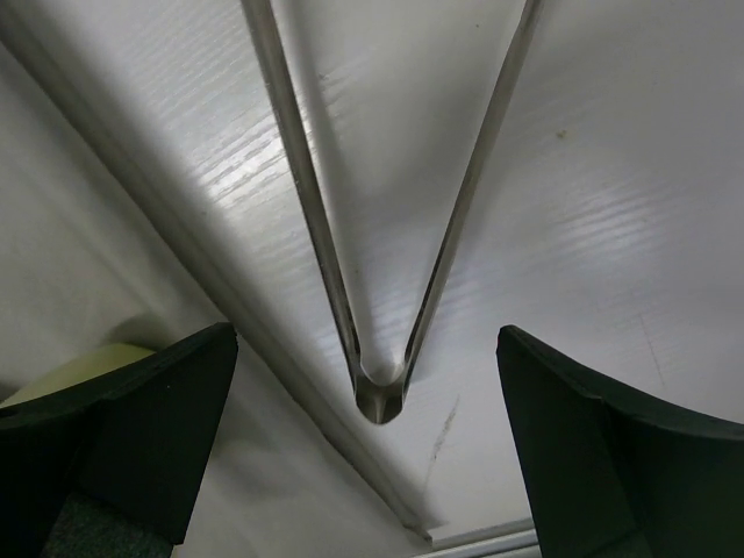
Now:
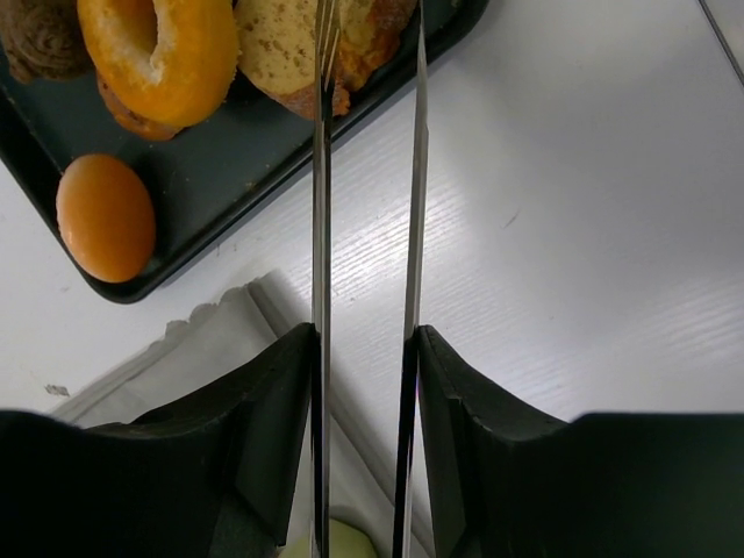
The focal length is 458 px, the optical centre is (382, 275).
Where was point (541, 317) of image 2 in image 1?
out of view
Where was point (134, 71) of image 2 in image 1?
out of view
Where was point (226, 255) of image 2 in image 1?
out of view
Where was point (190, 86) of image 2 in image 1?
out of view
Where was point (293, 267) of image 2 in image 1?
out of view
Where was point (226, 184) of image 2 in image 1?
out of view
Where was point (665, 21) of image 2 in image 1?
out of view
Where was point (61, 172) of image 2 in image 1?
out of view
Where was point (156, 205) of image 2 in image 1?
out of view
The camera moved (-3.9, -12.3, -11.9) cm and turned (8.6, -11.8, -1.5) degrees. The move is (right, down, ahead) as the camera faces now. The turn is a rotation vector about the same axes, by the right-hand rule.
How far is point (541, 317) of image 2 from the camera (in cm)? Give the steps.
In image 1: out of view, so can't triangulate
Depth by eye ~ 25.6 cm
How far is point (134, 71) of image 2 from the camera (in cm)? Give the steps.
In image 1: out of view, so can't triangulate
Depth by eye ~ 23.4 cm
